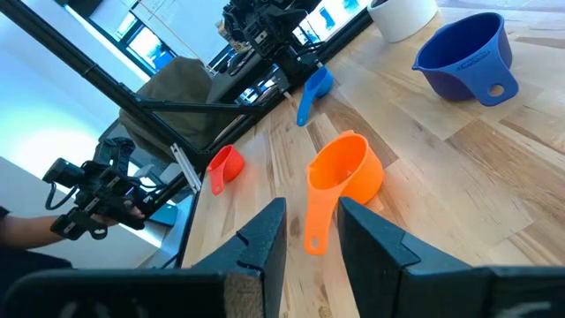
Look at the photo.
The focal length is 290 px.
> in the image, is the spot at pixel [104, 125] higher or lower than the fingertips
higher
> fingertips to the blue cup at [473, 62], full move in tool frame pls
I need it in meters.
0.158 to the right, 0.048 up and 0.177 forward
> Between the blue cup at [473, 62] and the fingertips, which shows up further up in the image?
the blue cup at [473, 62]
